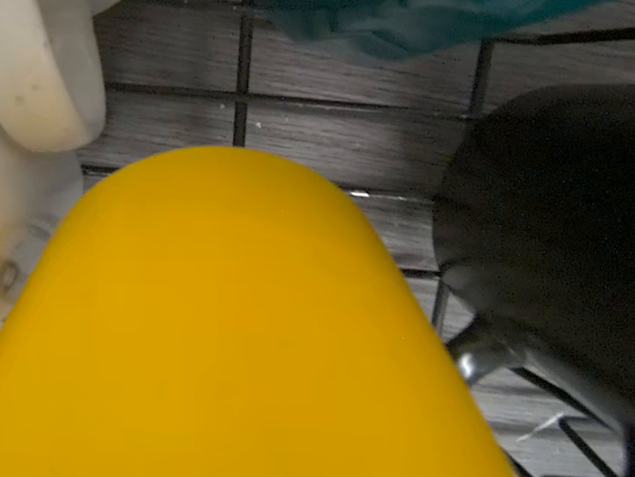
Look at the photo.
[request] In this picture, how far from the camera is the spot at (621, 270) in m? Answer in JSON.
[reply] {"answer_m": 0.118}
[request] Roughly how far is the spot at (456, 178) from the spot at (41, 79) in the actual scene in m? Answer in JSON.
[reply] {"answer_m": 0.137}
[request] For the log: distance between the spot at (618, 241) and the spot at (514, 294) in m? Answer in JSON.
[reply] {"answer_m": 0.034}
[request] how far is it the spot at (621, 270) to the spot at (463, 211)
[m] Answer in JSON.
[reply] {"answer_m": 0.059}
[request] Can you tell how far the spot at (463, 211) is from the camera in m? Answer in JSON.
[reply] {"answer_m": 0.173}
[request] What distance is the spot at (514, 294) from the camera at in m? Answer in JSON.
[reply] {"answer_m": 0.149}
[request] What's the front-to-back distance from the spot at (618, 241) to the spot at (456, 178), relative to the camera in m? Answer in JSON.
[reply] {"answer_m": 0.060}
